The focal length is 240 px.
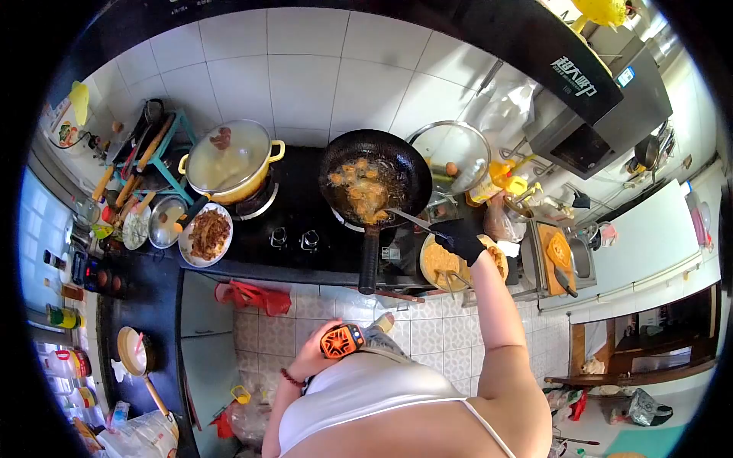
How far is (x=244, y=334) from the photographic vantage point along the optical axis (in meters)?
1.166

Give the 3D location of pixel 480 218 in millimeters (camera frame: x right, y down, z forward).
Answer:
(434, -83, 956)

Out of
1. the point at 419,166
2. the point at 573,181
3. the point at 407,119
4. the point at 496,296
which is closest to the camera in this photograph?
the point at 496,296

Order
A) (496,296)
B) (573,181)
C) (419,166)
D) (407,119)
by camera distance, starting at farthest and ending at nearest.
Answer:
(573,181), (407,119), (419,166), (496,296)

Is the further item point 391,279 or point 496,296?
point 391,279

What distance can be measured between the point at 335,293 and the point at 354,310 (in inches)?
7.06

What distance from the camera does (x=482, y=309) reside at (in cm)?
41.9

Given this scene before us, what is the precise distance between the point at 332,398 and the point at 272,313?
2.657 feet

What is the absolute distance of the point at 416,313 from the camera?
1.520 metres

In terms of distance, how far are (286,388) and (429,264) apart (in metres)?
0.605

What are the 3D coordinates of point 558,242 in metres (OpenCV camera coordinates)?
(0.970, 0.023, 1.012)

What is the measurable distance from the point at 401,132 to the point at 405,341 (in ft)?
4.127

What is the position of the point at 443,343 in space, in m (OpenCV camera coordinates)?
(0.442, 0.739, 1.488)

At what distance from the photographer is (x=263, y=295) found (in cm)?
95.6

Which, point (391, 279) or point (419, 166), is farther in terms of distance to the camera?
point (391, 279)

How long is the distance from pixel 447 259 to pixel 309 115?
2.390 ft

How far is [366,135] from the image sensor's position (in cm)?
69.3

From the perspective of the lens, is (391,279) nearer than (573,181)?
Yes

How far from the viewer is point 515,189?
84.4 centimetres

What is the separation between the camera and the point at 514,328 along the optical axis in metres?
0.380

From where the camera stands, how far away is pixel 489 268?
1.407 feet

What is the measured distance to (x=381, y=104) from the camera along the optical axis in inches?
27.65

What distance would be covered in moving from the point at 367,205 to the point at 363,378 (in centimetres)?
43.6
